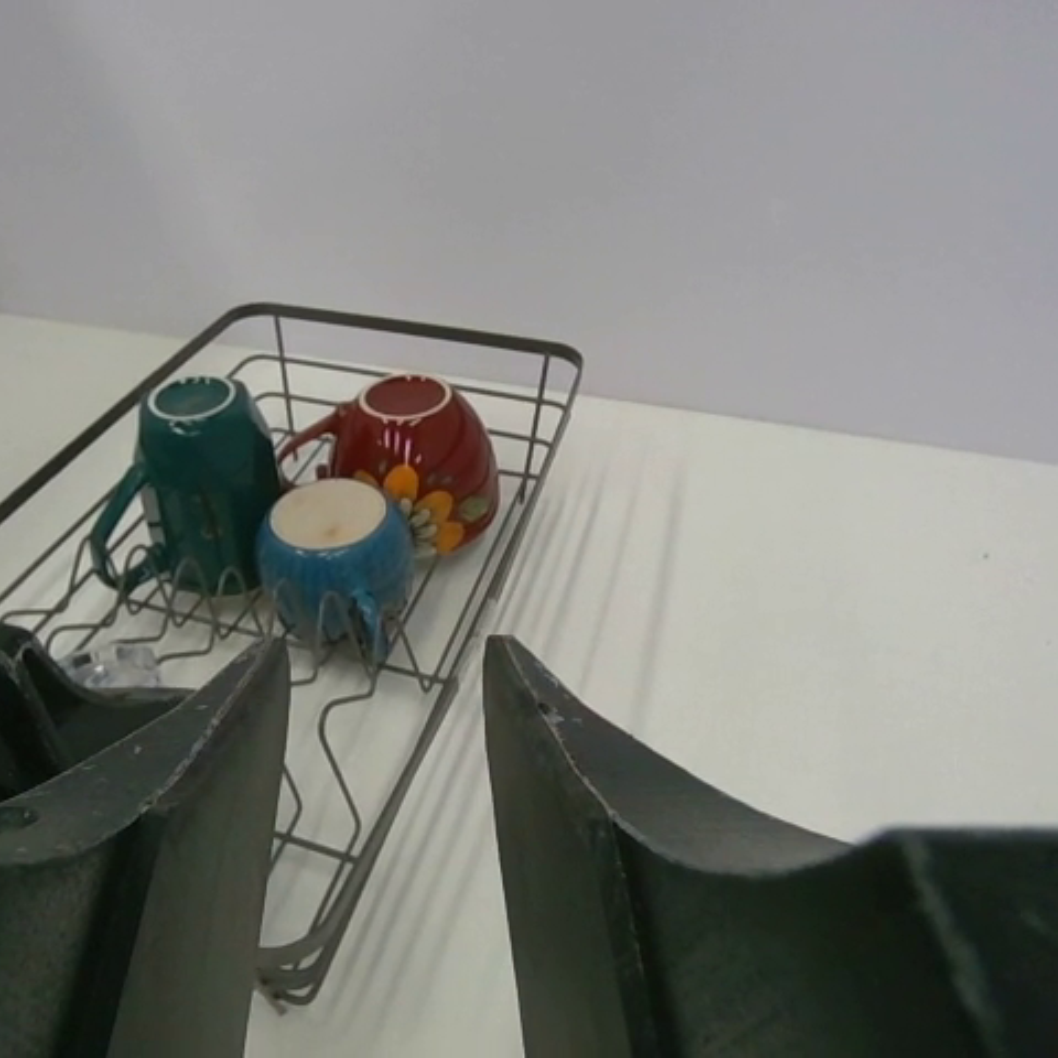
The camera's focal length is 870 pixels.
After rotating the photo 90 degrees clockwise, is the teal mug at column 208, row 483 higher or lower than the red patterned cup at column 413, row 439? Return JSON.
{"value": "higher"}

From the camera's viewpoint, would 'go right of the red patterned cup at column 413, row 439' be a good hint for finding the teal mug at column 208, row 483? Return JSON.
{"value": "no"}

